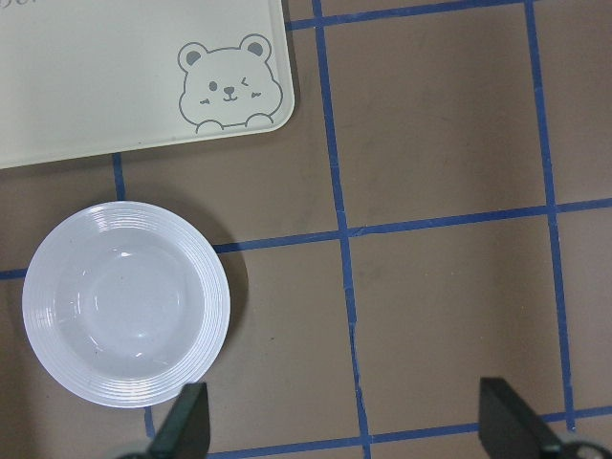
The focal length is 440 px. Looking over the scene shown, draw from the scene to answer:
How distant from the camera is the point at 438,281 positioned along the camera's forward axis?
0.505m

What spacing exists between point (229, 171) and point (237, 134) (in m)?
0.043

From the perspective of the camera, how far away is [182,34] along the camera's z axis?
49.6 centimetres

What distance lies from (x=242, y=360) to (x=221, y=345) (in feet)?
0.146

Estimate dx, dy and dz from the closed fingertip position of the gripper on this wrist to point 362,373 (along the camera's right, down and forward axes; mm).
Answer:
(51, 107, 348)

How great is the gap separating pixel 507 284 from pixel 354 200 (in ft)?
0.650

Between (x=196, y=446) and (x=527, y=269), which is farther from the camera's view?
(x=527, y=269)

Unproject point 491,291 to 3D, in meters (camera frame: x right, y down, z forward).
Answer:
(0.209, 0.070, 0.505)

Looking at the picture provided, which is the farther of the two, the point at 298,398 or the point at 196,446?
the point at 298,398

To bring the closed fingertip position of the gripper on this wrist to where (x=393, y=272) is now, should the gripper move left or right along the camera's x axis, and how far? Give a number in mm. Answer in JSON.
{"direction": "right", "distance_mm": 85}

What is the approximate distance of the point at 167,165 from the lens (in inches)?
19.80

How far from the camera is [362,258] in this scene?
505mm

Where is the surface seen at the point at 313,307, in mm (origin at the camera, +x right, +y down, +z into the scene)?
(6, 89, 506)

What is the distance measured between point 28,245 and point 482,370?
1.767 feet

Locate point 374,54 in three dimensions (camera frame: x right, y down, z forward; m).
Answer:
(0.074, -0.196, 0.499)

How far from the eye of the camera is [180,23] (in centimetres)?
49.5

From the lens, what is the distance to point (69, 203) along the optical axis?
506 mm

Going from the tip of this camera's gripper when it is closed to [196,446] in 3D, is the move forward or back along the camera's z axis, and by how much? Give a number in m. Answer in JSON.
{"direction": "back", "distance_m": 0.029}

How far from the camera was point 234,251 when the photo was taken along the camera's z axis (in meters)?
0.506

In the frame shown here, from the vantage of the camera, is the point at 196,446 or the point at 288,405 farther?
the point at 288,405

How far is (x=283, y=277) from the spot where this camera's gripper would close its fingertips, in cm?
34.8

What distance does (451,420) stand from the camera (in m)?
0.508

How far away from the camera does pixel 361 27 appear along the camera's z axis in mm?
498

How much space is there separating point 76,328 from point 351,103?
39.5 centimetres

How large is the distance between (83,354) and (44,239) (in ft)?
0.432
